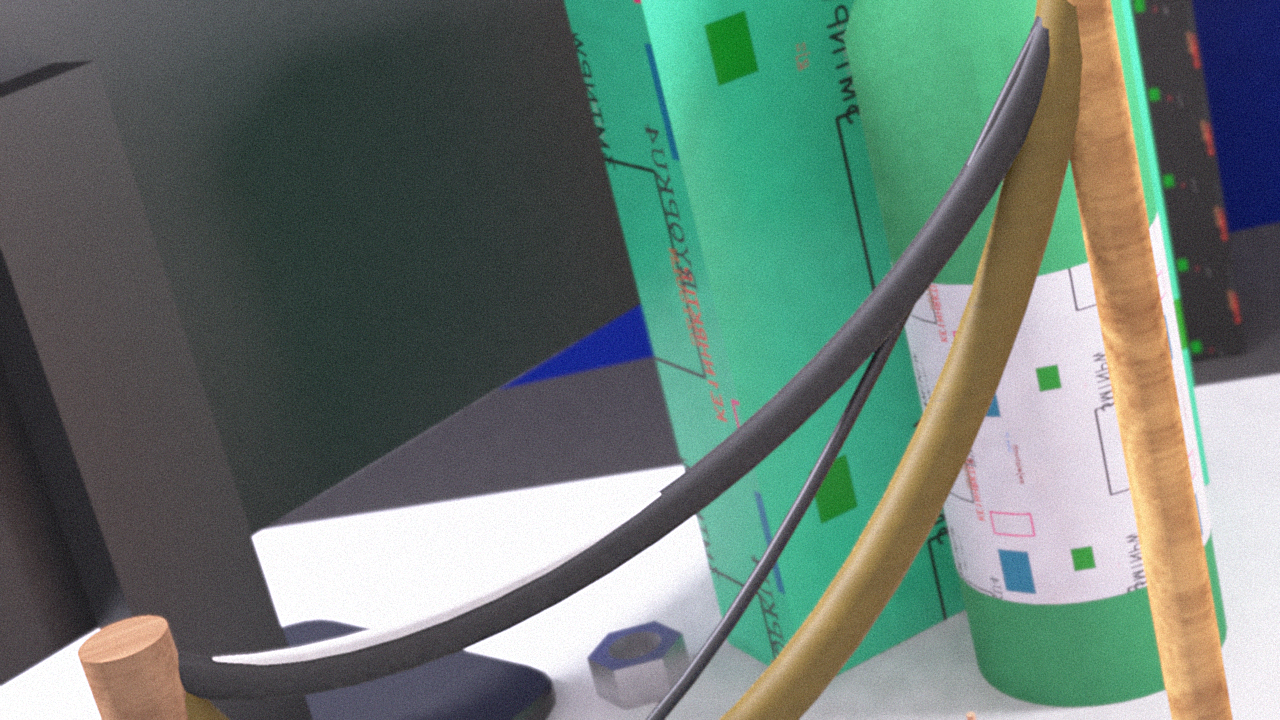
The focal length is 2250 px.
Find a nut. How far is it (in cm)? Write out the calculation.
Pixel: (638, 664)
Opposite edges: (592, 677), (687, 653)
Span in pixels = sqrt((687 - 592)**2 + (677 - 653)**2) = 98 px
Actual span ~ 3.7 cm
Depth = focal length * actual span / span in pixels = 2250 * 3.7 / 98 = 84.9 cm
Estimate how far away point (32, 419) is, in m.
0.755
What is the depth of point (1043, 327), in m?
0.710
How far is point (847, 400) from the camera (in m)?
0.797
